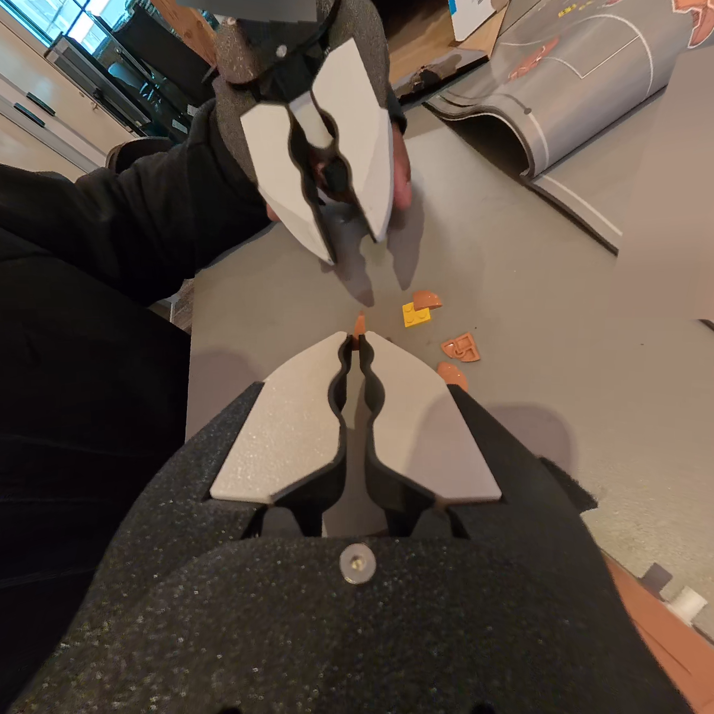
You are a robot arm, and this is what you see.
> I need to know: is the point at <677, 382> over 0.2 metres from the camera? Return a boolean.
false
> I need to know: is the rounded orange-brown brick seen at <426, 299> over 0.08 metres from the camera? Return a boolean.
true
> I need to know: is the point at <96, 311> over 0.17 metres from the camera? Return a boolean.
true
> I need to know: is the point at <14, 645> over 0.083 metres from the camera? Return a boolean.
true
> I need to know: is the point at <703, 391> over 0.2 metres from the camera? Return a boolean.
false
> I need to know: is the point at <300, 515> over 0.1 metres from the camera? Return a boolean.
false
> the depth at the point at <187, 506> (m)?
~0.061 metres
> What distance separates the point at <510, 516> from the camera (m)?
~0.061 metres
